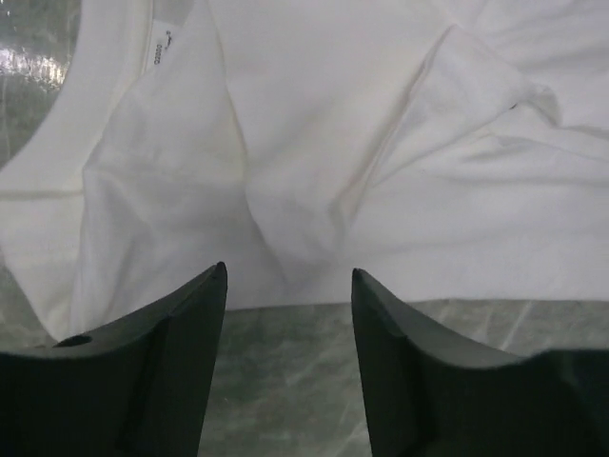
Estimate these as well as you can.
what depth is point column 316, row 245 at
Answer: 0.220 m
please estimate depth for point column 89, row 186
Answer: 0.168 m
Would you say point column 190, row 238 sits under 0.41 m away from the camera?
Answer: Yes
